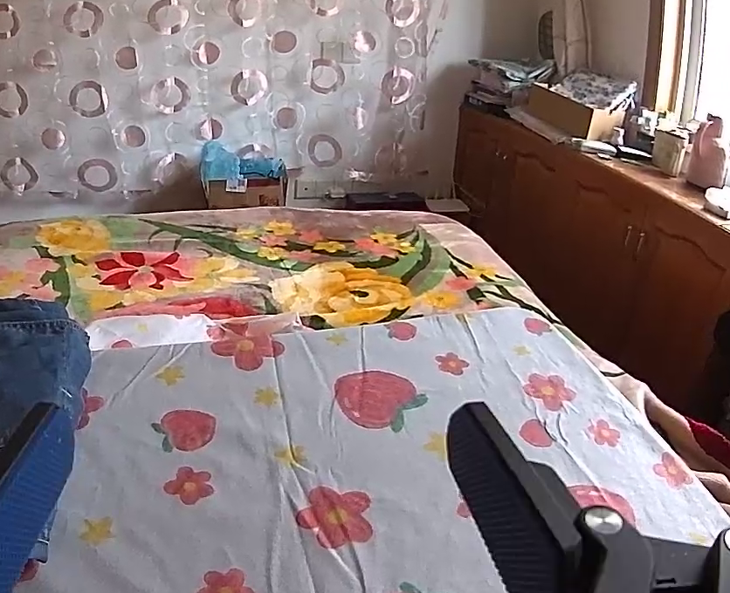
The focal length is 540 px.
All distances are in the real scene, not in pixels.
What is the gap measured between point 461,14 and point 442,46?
17.9 centimetres

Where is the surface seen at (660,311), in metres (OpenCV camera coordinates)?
(0.881, 0.053, 1.423)

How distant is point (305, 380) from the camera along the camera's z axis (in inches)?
18.93

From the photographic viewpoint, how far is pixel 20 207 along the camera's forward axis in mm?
1819

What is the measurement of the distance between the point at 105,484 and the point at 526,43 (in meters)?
2.515

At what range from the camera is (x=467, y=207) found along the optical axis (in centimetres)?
236.6

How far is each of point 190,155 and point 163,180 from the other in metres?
0.147

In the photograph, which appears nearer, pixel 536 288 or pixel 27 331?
pixel 27 331

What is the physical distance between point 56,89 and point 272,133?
0.878 metres

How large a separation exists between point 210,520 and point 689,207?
1.442 metres

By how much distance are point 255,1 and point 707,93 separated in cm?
175.5

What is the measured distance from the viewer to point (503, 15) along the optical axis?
2.162m

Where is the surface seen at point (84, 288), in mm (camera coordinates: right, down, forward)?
(-610, -14, 1067)

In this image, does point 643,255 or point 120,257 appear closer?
point 120,257

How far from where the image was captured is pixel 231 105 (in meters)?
1.969

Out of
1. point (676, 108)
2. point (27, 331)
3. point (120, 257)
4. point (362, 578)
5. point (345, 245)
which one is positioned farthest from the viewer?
point (676, 108)

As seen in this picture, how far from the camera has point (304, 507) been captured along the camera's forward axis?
1.183 feet

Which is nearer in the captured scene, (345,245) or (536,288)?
(345,245)

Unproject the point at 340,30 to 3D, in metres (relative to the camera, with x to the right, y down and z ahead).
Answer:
(-0.061, -1.045, 1.955)

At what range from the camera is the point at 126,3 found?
1.626 metres

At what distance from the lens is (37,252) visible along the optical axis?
1143mm

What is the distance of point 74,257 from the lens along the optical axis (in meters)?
1.162

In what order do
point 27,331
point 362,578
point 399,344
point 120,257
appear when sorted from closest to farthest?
point 362,578, point 27,331, point 399,344, point 120,257
